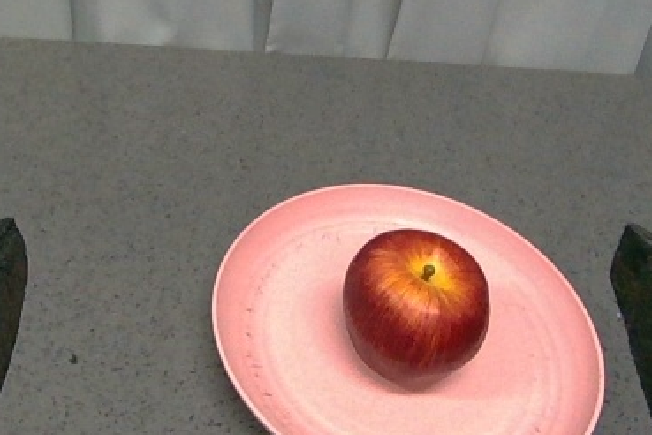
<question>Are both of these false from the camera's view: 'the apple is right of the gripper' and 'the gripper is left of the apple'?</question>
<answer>no</answer>
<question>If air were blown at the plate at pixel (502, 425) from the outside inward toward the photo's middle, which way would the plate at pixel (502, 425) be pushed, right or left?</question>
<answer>left</answer>
